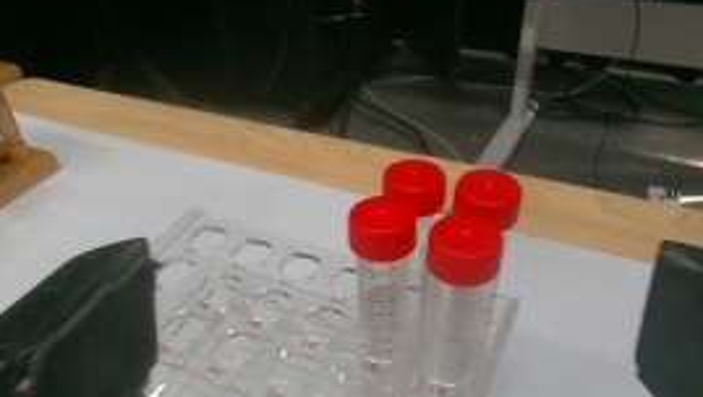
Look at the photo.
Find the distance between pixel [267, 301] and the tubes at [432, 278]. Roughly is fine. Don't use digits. Eight centimetres.
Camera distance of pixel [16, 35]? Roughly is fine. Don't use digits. One hundred thirty-six centimetres.
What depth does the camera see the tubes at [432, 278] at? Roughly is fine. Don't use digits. Sixteen centimetres.
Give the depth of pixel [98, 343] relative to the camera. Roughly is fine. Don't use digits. Seven centimetres.
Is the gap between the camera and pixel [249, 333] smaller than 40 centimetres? Yes.
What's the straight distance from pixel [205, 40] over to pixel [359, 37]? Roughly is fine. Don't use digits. Fifty-six centimetres.
